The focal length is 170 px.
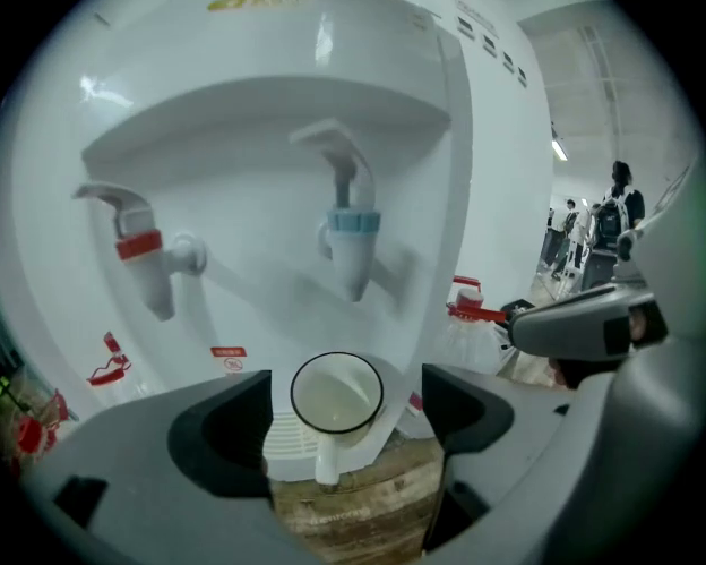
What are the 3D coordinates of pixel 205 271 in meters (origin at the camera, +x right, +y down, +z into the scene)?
(-0.098, -0.008, 0.092)

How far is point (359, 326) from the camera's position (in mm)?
148

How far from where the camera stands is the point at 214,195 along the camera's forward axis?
0.075 metres

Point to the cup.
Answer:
[336,394]

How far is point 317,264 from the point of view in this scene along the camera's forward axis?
114 millimetres

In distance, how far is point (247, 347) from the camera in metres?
0.124

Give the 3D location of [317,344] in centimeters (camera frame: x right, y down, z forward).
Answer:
(-3.1, 5.5, 14.3)

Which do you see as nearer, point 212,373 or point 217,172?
point 217,172

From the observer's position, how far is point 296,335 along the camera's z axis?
0.134 m

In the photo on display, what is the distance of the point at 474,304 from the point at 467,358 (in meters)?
0.129

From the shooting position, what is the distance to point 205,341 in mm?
111

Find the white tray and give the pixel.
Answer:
(285, 444)

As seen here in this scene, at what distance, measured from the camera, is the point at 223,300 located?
10.4 cm

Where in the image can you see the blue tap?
[351, 236]

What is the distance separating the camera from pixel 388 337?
0.527ft

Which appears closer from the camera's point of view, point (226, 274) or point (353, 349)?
point (226, 274)

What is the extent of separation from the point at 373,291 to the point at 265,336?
96 mm

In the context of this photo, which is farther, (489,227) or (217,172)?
(489,227)

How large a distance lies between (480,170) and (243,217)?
62.3 cm

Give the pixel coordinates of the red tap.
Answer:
(141, 249)

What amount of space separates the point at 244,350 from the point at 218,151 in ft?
0.473
